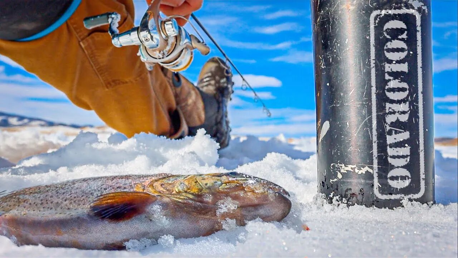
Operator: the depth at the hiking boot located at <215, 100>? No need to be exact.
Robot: roughly 1351 millimetres
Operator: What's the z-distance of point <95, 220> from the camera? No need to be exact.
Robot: roughly 451 millimetres
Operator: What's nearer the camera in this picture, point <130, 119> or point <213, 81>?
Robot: point <130, 119>
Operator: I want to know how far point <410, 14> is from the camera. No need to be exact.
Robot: roughly 472 millimetres
